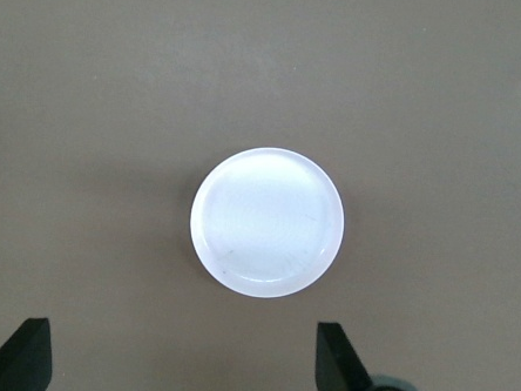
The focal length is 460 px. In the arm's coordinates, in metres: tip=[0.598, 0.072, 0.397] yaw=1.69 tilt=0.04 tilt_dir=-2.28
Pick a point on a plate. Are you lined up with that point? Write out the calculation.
Plate: at (268, 217)
Going straight down, the gripper lands at: (214, 188)
Gap right in the image ≈ 0.065 m
Gap up in the image ≈ -0.038 m
Image right, in the arm's axes = (cos(yaw), sin(yaw)) = (cos(1.69), sin(1.69)) = (-0.119, 0.993)
Image up, in the arm's axes = (-sin(yaw), cos(yaw)) = (-0.993, -0.119)
Move = gap right × image right + gap up × image up = 0.065 × (-0.119, 0.993) + (-0.038) × (-0.993, -0.119) = (0.030, 0.069) m
Target = tip + move = (0.598, 0.072) + (0.030, 0.069) = (0.628, 0.141) m
Distance to move = √(0.030² + 0.069²) = 0.075 m
Lined up (within 0.02 m)? 0.075 ≥ 0.02, so no
